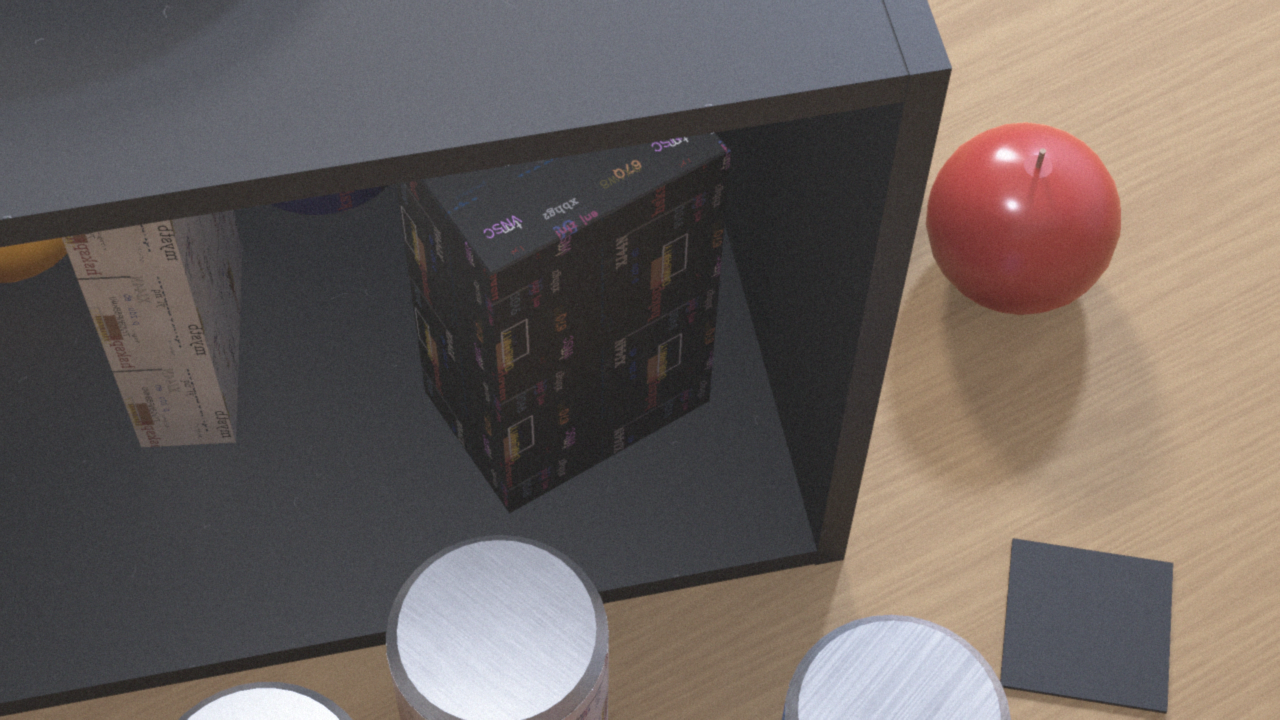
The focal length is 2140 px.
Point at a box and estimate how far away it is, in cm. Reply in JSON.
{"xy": [567, 303], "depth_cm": 74.0}
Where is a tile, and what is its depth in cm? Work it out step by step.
Location: (1088, 626)
Endpoints: (1006, 613), (1169, 638)
Span in the image = √((1169 − 1006)² + (638 − 613)²) = 165 px
Real span ≈ 6.3 cm
Distance from the camera = focal length × real span / span in the image = 2140 × 6.3 / 165 = 81.7 cm
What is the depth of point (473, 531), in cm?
83.7
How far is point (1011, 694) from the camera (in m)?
0.818
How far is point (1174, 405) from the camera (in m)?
0.886
